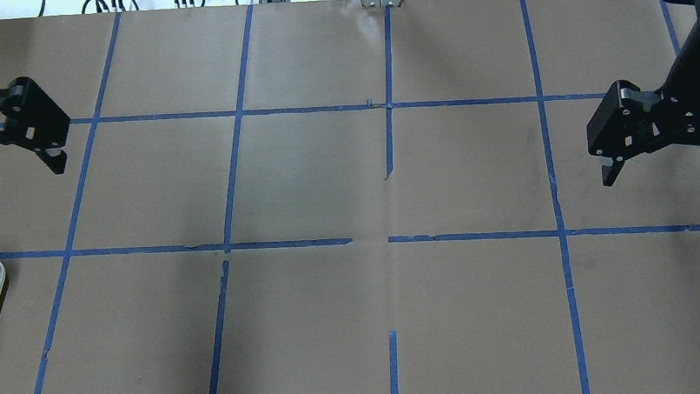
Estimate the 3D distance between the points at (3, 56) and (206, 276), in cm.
60.7
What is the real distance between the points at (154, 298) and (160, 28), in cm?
51.9
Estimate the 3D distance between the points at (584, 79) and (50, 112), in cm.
78.6
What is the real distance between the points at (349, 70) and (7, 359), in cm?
67.4
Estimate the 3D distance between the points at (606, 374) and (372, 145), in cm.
47.5
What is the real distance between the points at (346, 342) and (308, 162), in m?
0.294
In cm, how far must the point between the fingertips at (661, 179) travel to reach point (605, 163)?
6.1
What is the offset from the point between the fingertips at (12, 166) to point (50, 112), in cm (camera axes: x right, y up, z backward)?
6.5, 3.7, 5.6
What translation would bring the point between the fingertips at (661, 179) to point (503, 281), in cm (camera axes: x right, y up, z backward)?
-7.1, -10.5, -31.9
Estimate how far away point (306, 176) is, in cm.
93.4
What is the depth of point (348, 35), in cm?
104.6
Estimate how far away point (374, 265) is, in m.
0.867
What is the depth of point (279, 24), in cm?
106.8
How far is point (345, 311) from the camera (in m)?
0.841
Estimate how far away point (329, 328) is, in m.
0.833
